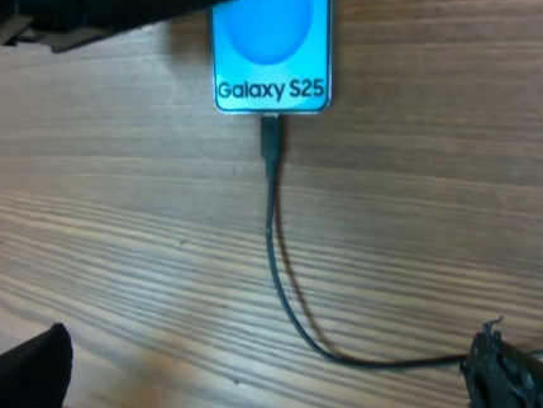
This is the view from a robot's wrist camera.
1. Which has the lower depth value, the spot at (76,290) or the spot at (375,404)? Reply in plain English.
The spot at (375,404) is closer.
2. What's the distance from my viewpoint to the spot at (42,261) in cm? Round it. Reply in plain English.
Maybe 35 centimeters.
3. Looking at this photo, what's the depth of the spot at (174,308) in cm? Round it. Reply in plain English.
30 centimeters or so.
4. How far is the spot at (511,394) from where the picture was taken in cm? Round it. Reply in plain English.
Around 8 centimeters.
